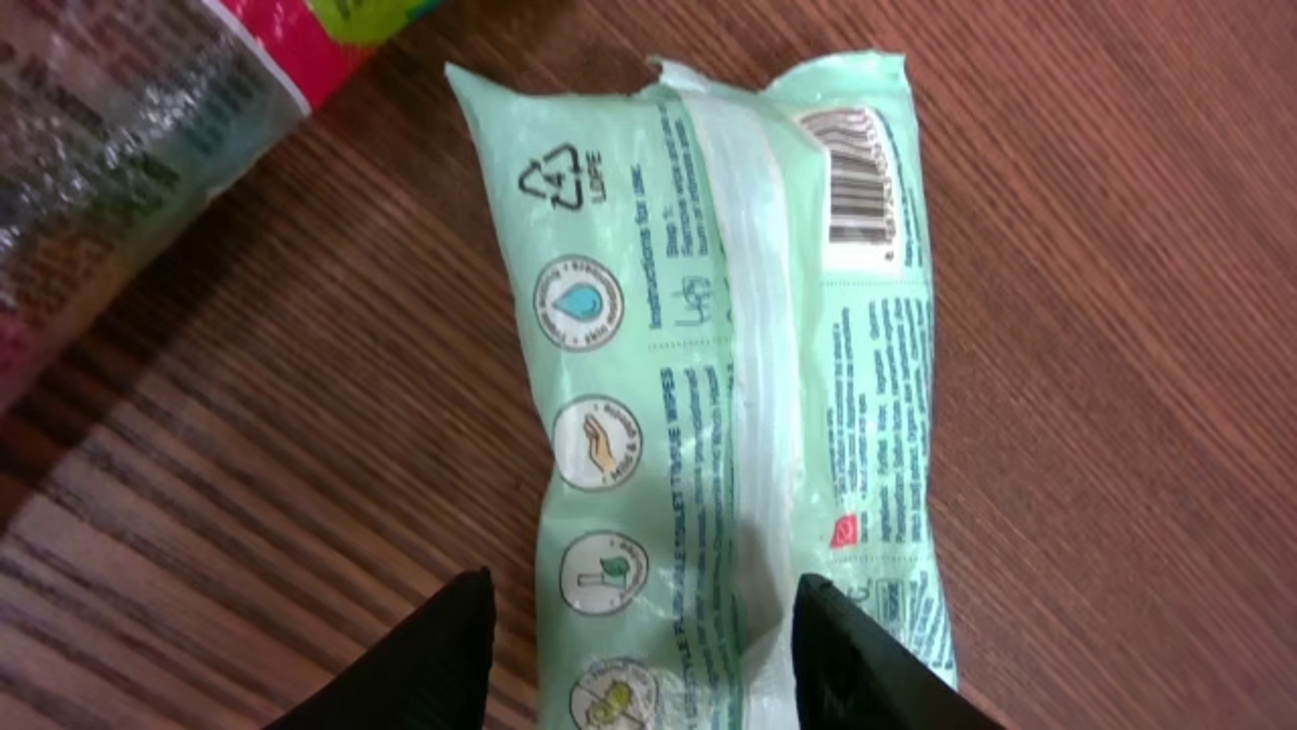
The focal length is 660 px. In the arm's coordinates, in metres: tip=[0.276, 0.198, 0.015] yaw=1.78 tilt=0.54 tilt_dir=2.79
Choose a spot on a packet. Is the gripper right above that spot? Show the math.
Packet: at (710, 211)
Spot straight below the gripper: (640, 604)
Gap right in the image ~ 0.008 m
Gap up in the image ~ 0.057 m
Image right, in the arm's axes = (cos(yaw), sin(yaw)) = (cos(1.78), sin(1.78)) = (-0.208, 0.978)
Image up, in the arm's axes = (-sin(yaw), cos(yaw)) = (-0.978, -0.208)
Move = gap right * image right + gap up * image up = 0.008 * (-0.208, 0.978) + 0.057 * (-0.978, -0.208) = (-0.057, -0.004) m
Goal = tip + move = (0.276, 0.198) + (-0.057, -0.004) = (0.219, 0.194) m
Length of the move = sqrt((-0.057)**2 + (-0.004)**2) = 0.057 m
Lined up (within 0.02 m)? 0.057 >= 0.02, so no
